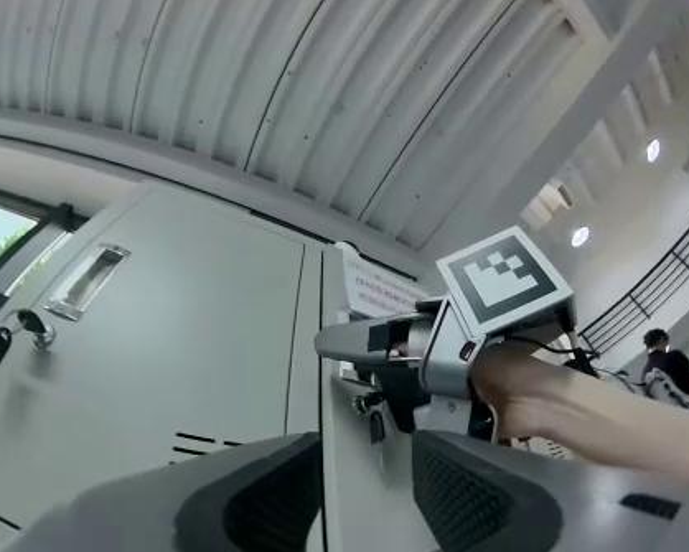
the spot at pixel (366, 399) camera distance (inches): 8.2
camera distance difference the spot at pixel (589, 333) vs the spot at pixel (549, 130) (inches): 119.4
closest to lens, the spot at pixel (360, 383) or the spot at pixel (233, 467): spot at pixel (233, 467)
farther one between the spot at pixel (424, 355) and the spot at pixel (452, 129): spot at pixel (452, 129)
